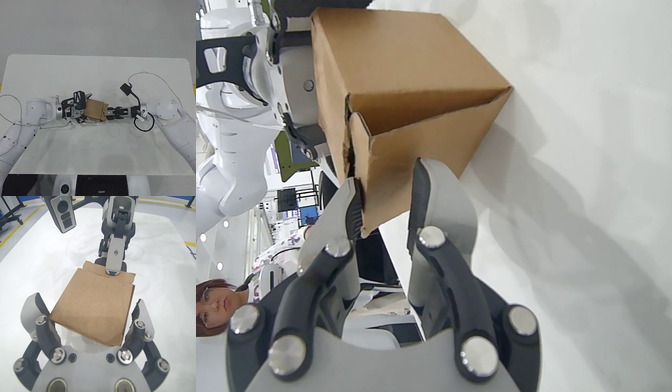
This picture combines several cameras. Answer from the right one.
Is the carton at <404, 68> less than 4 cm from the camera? nope
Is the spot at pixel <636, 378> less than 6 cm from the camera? nope
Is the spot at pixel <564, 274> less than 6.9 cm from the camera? nope
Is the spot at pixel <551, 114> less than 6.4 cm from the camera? nope
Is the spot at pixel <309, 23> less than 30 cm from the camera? yep
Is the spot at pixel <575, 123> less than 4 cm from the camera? nope
